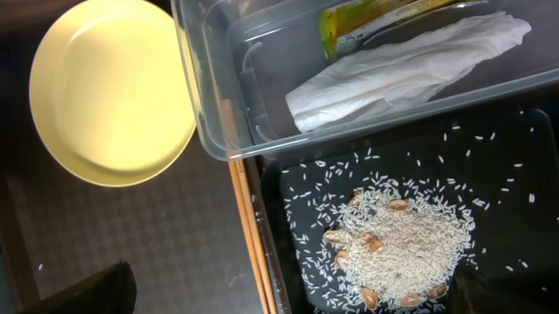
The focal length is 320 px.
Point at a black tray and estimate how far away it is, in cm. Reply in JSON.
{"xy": [521, 232], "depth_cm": 28.4}
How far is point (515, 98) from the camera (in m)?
0.28
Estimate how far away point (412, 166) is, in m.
0.29
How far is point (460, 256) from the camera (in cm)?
29.1
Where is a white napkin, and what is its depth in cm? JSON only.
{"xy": [392, 77], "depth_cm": 26.6}
